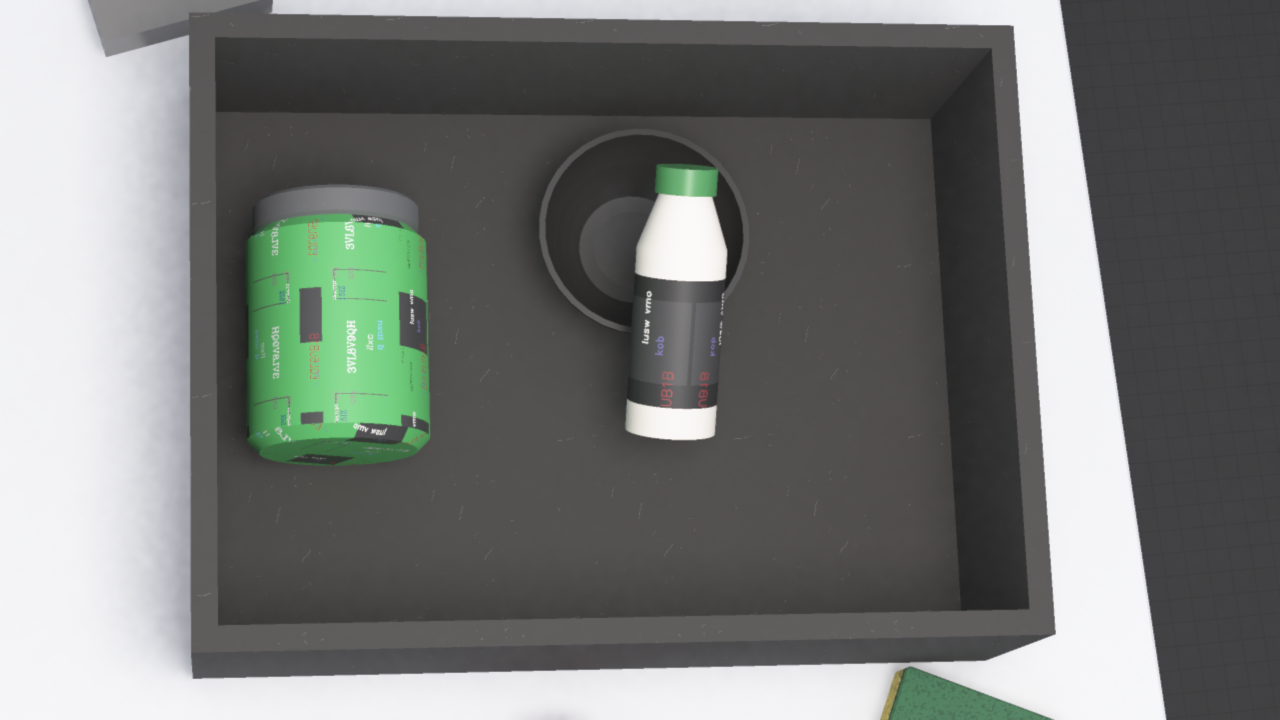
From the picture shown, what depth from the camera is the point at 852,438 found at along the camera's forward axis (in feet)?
4.57

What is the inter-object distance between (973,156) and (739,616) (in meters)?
0.28

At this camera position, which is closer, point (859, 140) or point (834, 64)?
point (834, 64)

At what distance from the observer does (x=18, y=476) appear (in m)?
1.33

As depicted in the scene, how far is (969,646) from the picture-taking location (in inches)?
51.43

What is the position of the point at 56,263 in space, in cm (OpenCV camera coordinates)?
(-29.2, -4.8, 135.2)

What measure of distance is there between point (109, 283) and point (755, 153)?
340 mm

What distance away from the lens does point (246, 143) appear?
4.518ft

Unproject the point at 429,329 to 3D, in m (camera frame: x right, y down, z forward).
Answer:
(-0.107, -0.015, 1.371)

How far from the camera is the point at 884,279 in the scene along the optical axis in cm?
141.4

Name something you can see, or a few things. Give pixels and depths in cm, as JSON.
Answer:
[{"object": "bottle", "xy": [677, 309], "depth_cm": 130.1}]

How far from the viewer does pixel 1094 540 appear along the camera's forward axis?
4.609 ft

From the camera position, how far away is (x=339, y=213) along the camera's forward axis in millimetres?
1291

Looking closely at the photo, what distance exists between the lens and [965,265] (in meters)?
1.37

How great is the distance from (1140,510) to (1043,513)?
1.03 meters

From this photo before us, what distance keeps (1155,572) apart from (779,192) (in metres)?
0.96

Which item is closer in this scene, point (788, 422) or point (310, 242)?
point (310, 242)

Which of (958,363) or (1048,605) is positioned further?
(958,363)
